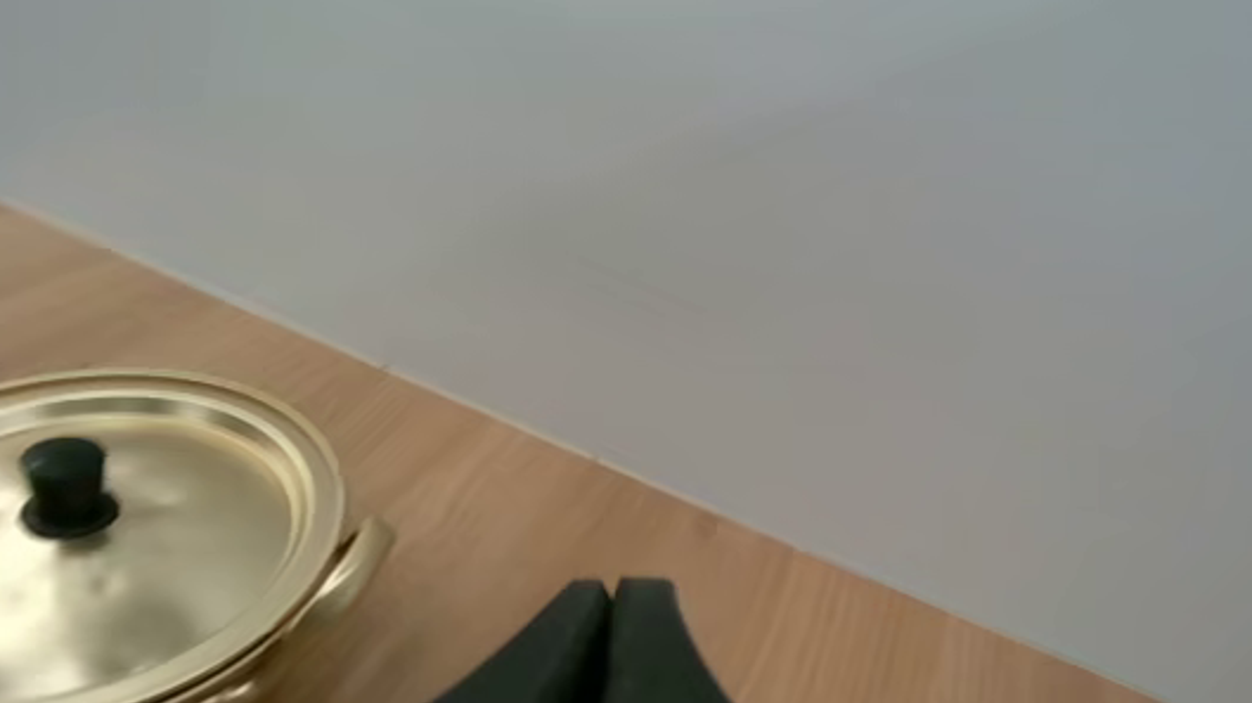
Find the depth of the black knob near column 67, row 486. Tell me briefly. -> Approximately 28.7 centimeters.
Tell me how long the black knob near column 67, row 486 is, end to end. Tell me briefly. -> Somewhere around 3.3 centimeters.
